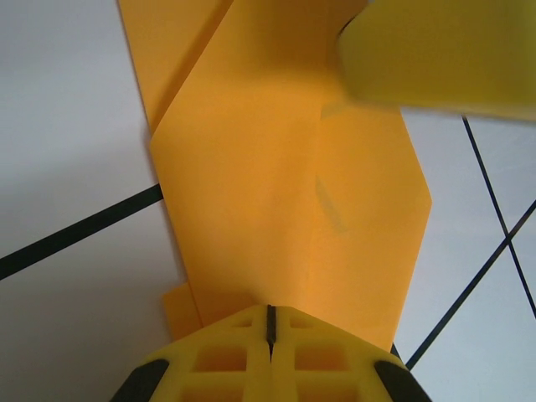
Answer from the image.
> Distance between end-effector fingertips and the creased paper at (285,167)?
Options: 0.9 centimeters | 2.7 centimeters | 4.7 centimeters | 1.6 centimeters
4.7 centimeters
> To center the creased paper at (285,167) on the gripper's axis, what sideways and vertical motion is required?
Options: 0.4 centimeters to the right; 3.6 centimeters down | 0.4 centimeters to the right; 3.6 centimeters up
0.4 centimeters to the right; 3.6 centimeters up
